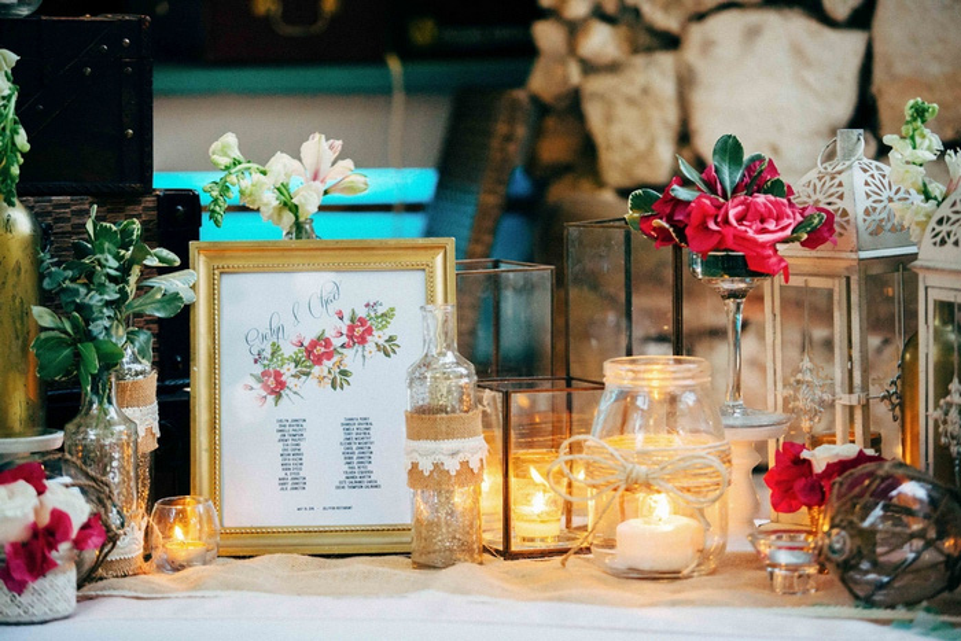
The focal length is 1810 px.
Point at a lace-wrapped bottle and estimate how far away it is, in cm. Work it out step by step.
Location: (444, 448)
Edge pixels: (438, 305), (446, 566)
Size in the image = √((446 - 438)² + (566 - 305)²) = 261 px
Physical size ≈ 22.8 cm
Depth = focal length · physical size / size in the image = 1810 · 22.8 / 261 = 158.1 cm
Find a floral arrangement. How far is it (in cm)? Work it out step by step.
Location: (731, 209)
Edge pixels: (629, 198), (832, 223)
Size in the image = √((832 - 629)² + (223 - 198)²) = 205 px
Physical size ≈ 18.1 cm
Depth = focal length · physical size / size in the image = 1810 · 18.1 / 205 = 159.8 cm
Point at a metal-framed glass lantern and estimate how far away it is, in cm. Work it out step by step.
Location: (843, 308)
Edge pixels: (835, 439), (857, 129)
Size in the image = √((857 - 835)² + (439 - 129)²) = 311 px
Physical size ≈ 29.0 cm
Depth = focal length · physical size / size in the image = 1810 · 29.0 / 311 = 168.8 cm
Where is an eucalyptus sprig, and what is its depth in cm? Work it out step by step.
Location: (105, 302)
Edge pixels: (48, 379), (146, 245)
Size in the image = √((146 - 48)² + (379 - 245)²) = 166 px
Physical size ≈ 14.4 cm
Depth = focal length · physical size / size in the image = 1810 · 14.4 / 166 = 157.0 cm
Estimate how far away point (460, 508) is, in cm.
159.5
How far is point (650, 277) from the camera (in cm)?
171.8
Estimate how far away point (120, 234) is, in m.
1.588
